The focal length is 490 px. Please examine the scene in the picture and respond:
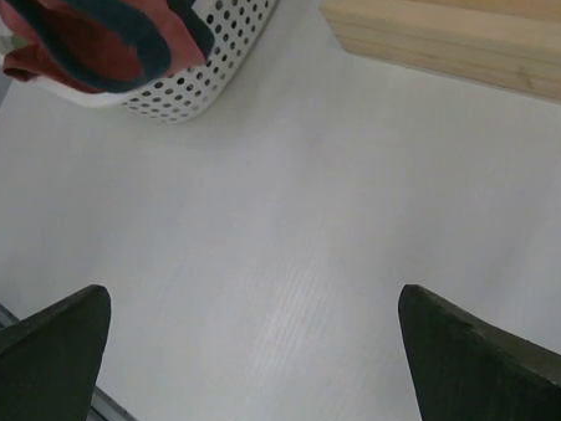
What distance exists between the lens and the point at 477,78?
0.302 meters

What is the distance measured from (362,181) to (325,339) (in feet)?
0.345

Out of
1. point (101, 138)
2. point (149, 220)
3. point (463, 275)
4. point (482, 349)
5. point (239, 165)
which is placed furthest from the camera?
point (101, 138)

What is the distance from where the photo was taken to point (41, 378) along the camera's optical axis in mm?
99

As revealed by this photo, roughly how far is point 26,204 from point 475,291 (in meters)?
0.435

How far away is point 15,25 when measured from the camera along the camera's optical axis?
42.9 cm

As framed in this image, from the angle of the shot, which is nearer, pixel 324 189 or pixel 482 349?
pixel 482 349

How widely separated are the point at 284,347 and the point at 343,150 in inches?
5.44

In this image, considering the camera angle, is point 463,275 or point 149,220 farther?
point 149,220

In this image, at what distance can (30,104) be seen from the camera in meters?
0.545

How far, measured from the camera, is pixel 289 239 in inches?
13.28

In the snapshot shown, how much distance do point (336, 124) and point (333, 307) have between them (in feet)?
0.421

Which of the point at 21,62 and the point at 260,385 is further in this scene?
the point at 21,62

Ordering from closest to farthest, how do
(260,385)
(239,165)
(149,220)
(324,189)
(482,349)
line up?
(482,349), (260,385), (324,189), (239,165), (149,220)

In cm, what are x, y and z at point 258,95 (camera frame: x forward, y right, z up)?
(39.0, -1.8, 9.1)

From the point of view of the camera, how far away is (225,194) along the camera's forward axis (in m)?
0.374

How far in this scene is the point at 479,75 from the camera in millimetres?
297

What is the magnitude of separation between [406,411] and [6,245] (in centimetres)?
42.3

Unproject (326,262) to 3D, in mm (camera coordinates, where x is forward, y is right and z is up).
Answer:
(319, 30, -34)

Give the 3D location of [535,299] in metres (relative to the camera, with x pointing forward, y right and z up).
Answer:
(0.257, 0.134, -0.047)

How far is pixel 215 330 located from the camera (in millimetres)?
342

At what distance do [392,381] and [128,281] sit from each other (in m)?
0.227

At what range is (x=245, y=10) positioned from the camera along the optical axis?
14.48 inches
